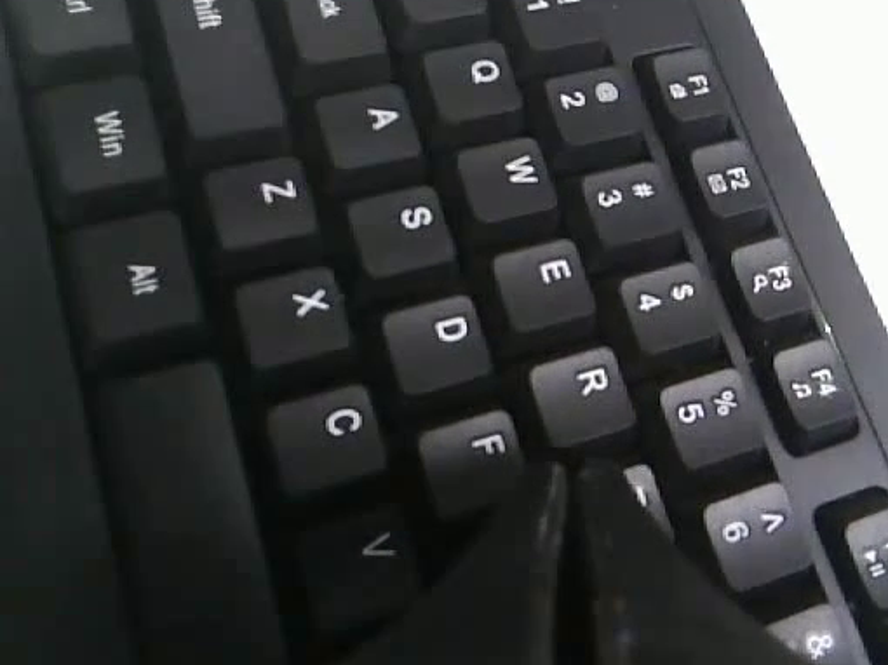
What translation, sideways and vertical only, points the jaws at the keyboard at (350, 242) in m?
left: 0.033 m / up: 0.039 m

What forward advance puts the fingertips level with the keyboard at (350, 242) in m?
0.030 m

